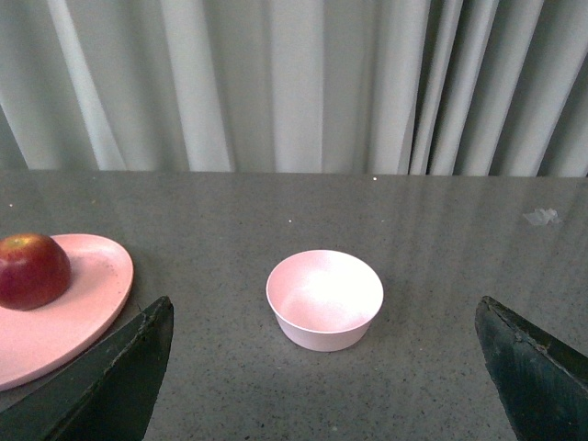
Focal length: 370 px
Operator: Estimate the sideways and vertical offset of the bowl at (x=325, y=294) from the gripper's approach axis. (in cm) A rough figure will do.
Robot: Right 3 cm, then down 22 cm
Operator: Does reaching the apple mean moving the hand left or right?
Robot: Left
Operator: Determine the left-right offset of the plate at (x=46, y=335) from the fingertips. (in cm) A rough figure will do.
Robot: Left 27 cm
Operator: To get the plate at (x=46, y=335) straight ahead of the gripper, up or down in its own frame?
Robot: Down
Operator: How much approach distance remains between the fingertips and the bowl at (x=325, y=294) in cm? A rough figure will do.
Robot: About 26 cm
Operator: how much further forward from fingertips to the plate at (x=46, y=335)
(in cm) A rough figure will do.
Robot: About 20 cm
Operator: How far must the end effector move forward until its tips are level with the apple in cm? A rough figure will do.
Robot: About 24 cm
